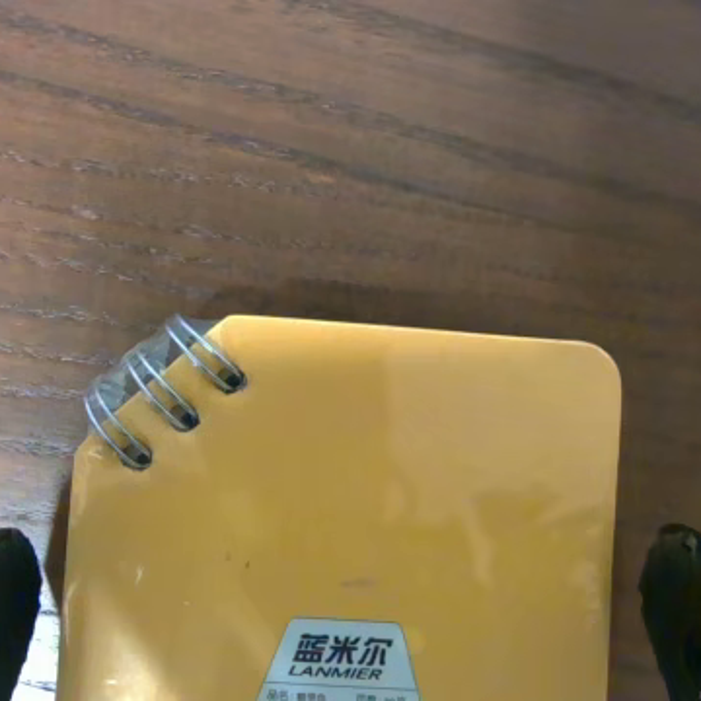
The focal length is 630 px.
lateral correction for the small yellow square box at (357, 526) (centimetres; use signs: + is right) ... 0.4
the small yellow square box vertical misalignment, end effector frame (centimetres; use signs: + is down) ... -1.1
